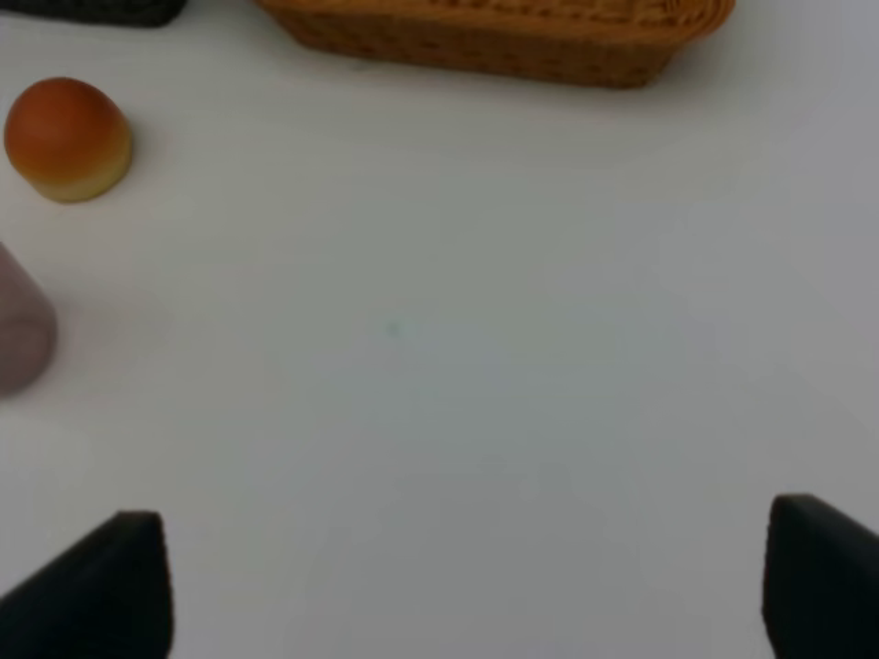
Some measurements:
**Should you shift left or right to be lined up with the peach-like fruit?**
left

**How much farther forward along the approach axis is the peach-like fruit than the fingertips?**
about 35.7 cm

